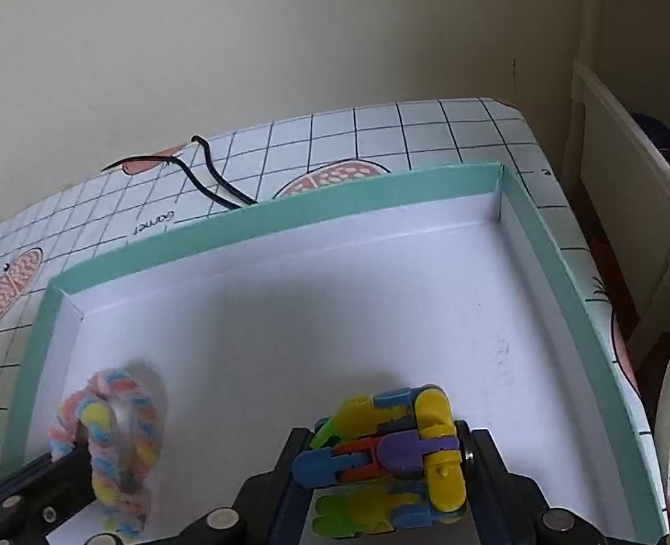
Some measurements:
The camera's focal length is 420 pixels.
Which is at less depth: pixel (563,444) or pixel (463,150)? -> pixel (563,444)
Pixel (184,201) and pixel (565,157): which one is nearer to the camera? -> pixel (184,201)
Hey, which is nearer the camera, pixel (211,64) or pixel (424,223)? -> pixel (424,223)
Based on this photo, what's the distance between pixel (184,201) and pixel (398,16)? -> 21.3 cm
Pixel (398,16) — depth? -> 28.9 cm
how far is pixel (424,223) from pixel (463,150) in real life -> 7.9 cm
How far are pixel (565,157) and pixel (211,64) from each other? -> 33.0 cm
